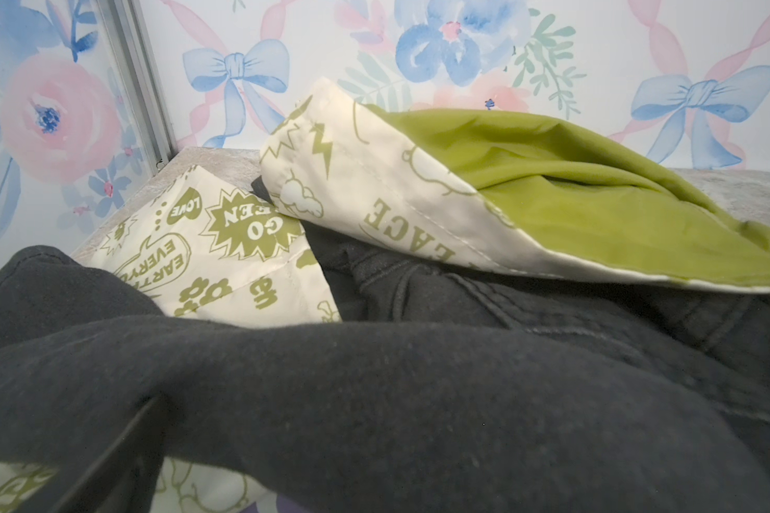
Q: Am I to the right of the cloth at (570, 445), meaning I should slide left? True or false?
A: false
